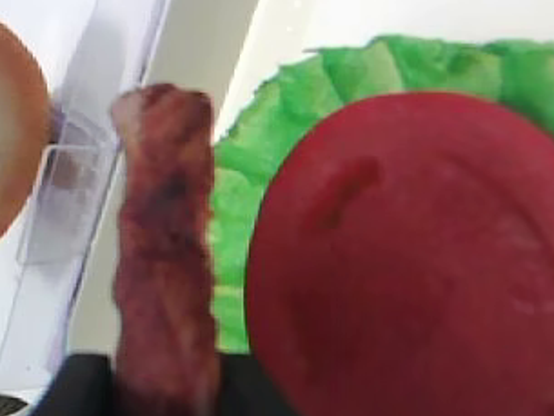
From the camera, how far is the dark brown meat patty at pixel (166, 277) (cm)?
Roughly 10.8 cm
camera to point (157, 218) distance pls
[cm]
Roughly 11.1 cm
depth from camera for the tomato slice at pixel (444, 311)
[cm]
Roughly 16.6 cm
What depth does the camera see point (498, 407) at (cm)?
Roughly 16.1 cm
